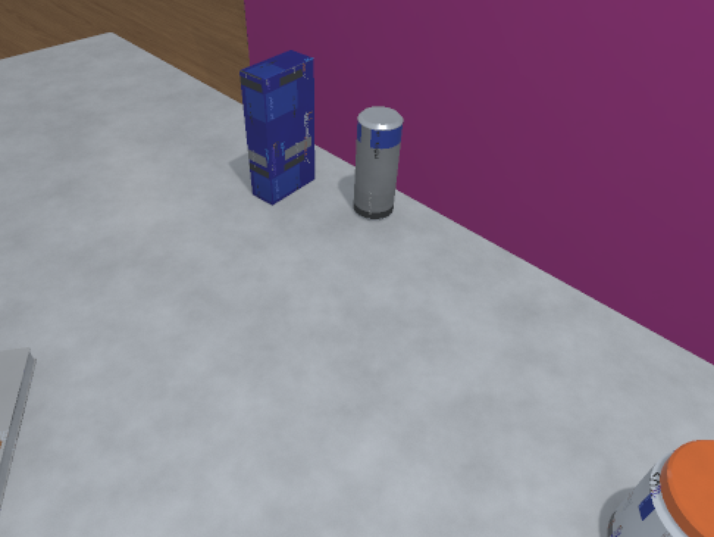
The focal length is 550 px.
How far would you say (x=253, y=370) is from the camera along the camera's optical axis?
52.9cm

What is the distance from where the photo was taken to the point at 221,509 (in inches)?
16.75

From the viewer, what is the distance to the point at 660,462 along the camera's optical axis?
380 mm

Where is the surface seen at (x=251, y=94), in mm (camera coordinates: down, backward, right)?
(-199, -643, -122)

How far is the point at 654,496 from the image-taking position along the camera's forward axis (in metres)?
0.361

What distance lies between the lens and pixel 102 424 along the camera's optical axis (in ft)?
1.566

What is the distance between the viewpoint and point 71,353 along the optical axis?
53.4 cm

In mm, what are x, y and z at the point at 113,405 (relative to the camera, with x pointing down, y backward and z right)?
(125, -492, -223)

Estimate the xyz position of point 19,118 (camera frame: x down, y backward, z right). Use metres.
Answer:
(-0.236, -0.875, -0.534)

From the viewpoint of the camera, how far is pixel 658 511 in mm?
354

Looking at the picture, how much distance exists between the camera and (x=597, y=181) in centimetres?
94.1

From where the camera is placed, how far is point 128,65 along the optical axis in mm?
1040
